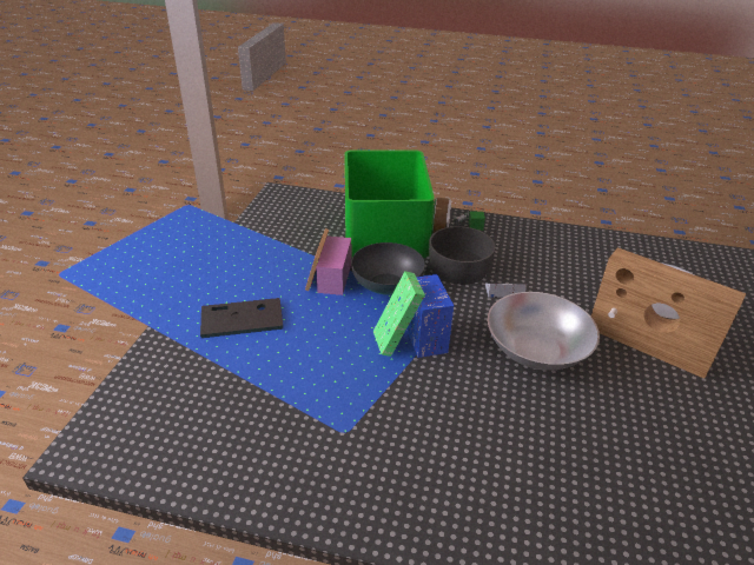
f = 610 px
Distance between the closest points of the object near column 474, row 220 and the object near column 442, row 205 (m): 0.04
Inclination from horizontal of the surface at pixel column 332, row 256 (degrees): 0
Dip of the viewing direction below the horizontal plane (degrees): 37
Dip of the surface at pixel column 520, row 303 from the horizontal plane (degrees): 60
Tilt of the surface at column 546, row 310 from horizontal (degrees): 54
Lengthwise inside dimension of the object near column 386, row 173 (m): 0.22
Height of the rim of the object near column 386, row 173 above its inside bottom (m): 0.13
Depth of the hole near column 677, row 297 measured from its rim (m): 0.02
